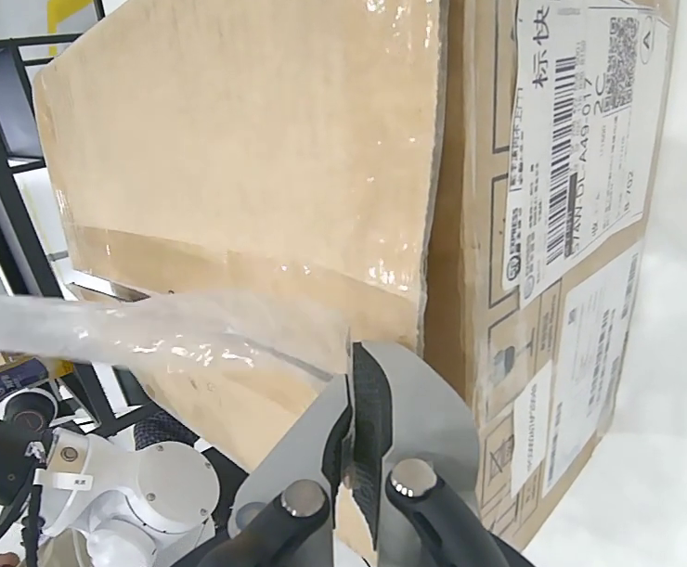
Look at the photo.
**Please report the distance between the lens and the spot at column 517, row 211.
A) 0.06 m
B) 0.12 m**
B

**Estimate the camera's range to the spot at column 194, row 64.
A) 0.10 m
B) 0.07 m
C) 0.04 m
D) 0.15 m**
D

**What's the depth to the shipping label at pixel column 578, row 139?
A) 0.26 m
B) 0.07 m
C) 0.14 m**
C

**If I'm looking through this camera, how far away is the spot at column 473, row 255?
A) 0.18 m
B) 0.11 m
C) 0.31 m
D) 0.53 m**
B

